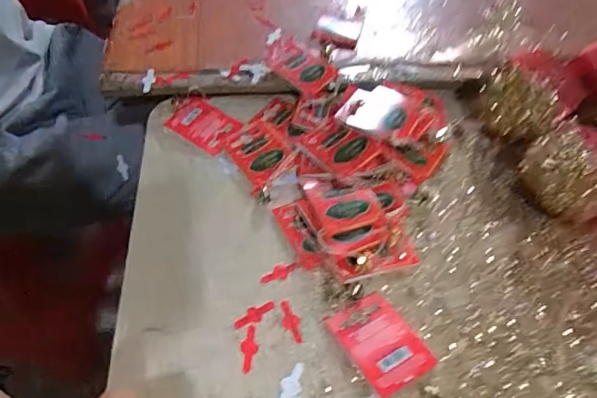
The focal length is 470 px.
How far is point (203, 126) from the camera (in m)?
0.41
